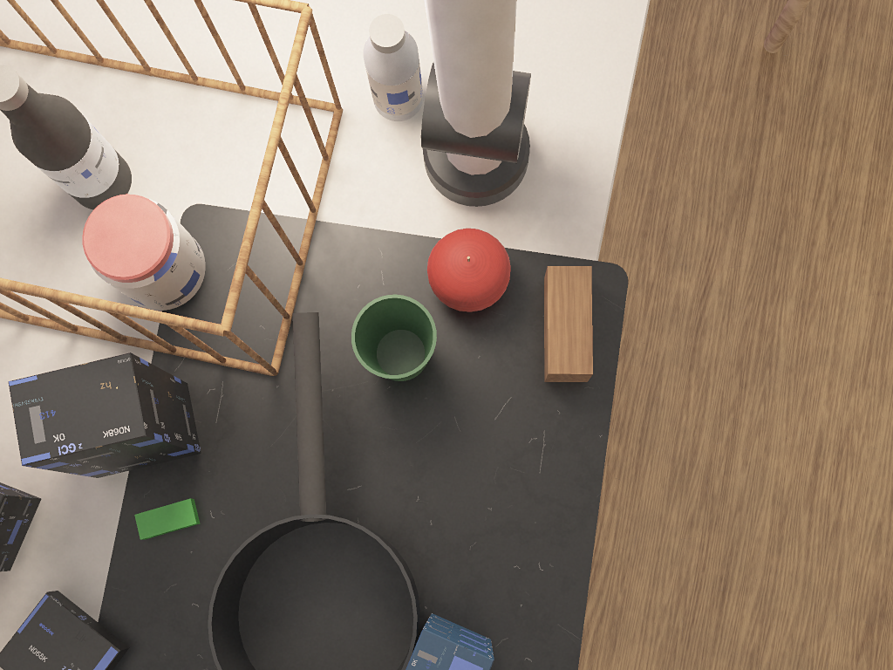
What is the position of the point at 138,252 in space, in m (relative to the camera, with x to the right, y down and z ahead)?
(-0.259, -0.069, 0.929)

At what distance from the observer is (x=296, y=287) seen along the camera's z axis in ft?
3.39

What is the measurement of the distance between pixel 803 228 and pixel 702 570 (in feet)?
1.80

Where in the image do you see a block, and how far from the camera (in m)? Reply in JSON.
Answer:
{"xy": [568, 324], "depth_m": 0.978}

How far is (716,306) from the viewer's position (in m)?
1.70

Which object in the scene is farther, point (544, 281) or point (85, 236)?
point (544, 281)

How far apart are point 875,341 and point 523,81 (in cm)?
99.0

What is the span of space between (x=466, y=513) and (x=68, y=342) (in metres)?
0.41

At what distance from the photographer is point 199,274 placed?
1024 mm

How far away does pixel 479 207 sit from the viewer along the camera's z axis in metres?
1.05

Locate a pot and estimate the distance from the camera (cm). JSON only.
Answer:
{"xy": [313, 570], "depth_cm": 99.1}

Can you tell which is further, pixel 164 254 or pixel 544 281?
pixel 544 281

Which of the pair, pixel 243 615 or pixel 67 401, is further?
pixel 243 615

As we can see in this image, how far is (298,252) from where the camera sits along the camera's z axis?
1049 mm

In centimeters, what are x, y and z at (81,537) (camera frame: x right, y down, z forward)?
(-33.2, 18.4, 100.6)

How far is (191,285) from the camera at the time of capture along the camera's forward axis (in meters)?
1.02

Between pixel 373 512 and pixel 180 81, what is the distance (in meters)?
0.46

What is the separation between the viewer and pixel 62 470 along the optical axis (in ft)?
3.01

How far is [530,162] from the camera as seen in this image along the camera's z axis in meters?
1.06
